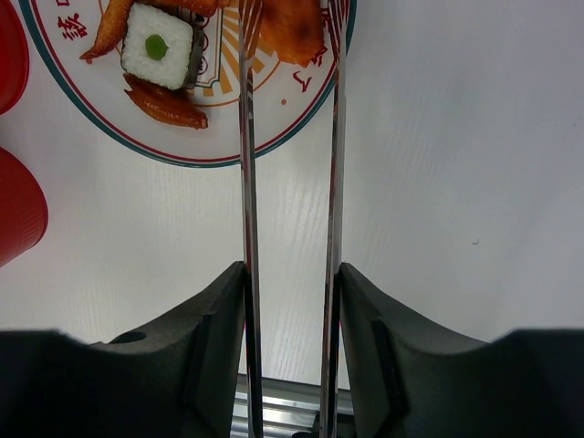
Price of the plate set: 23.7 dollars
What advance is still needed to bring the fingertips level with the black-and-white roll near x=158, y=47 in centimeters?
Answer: 13.7 cm
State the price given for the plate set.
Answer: The plate set costs 23.7 dollars.
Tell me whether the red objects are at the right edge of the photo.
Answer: No, they're at the left edge.
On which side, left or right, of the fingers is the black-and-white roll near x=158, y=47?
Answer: left
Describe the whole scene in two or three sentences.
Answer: A round plate with a dark rim and a colourful printed design sits at the top left of a pale surface, holding a white piece with a green dab on top and several orange-brown pieces that look like food. Two red objects are partly visible at the left edge. The gripper's black fingers with long, shiny metal tips reach up from the bottom of the view over the plate.
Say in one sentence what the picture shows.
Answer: The picture shows a gripper with two long metal tips reaching over a patterned plate of what looks like sushi and fried food on a pale surface, with red objects at the left.
